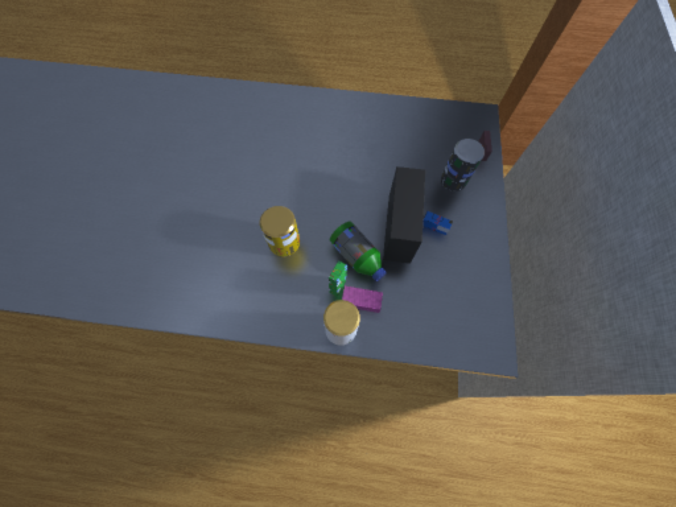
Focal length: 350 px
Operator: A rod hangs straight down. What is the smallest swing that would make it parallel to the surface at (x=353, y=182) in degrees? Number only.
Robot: 90
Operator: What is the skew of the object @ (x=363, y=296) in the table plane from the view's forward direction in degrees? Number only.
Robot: 80
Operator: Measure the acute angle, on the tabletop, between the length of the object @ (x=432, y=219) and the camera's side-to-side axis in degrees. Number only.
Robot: 26
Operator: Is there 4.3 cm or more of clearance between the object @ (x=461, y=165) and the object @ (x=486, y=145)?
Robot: Yep.
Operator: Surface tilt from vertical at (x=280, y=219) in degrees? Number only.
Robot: 90
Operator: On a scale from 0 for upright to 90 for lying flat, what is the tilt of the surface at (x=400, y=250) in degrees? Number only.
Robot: 0
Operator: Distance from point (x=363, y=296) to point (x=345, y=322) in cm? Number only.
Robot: 12.7
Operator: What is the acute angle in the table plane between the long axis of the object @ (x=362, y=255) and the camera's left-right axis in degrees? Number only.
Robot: 51
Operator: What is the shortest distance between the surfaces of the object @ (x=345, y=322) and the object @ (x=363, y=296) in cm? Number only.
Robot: 1.7
